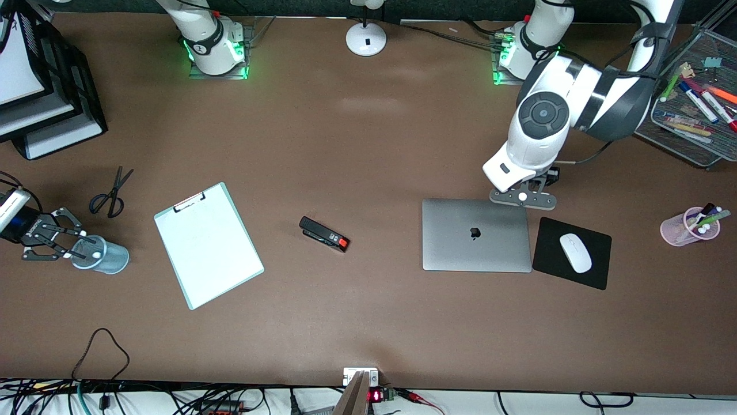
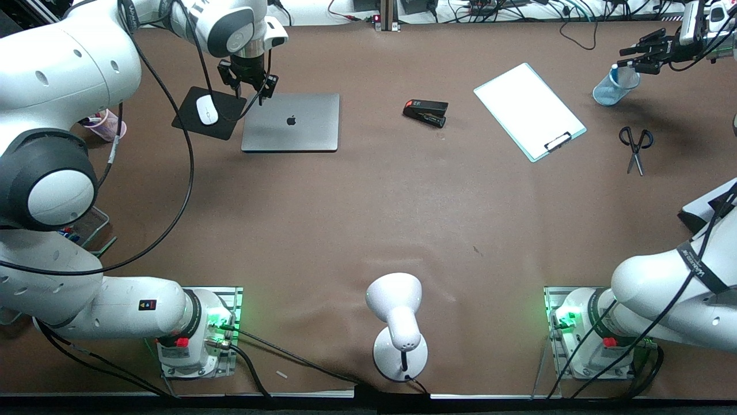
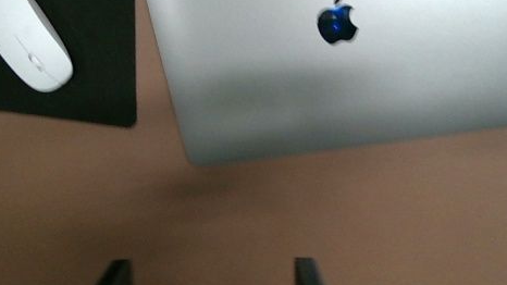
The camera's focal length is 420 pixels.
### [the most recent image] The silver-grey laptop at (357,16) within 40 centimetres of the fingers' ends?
yes

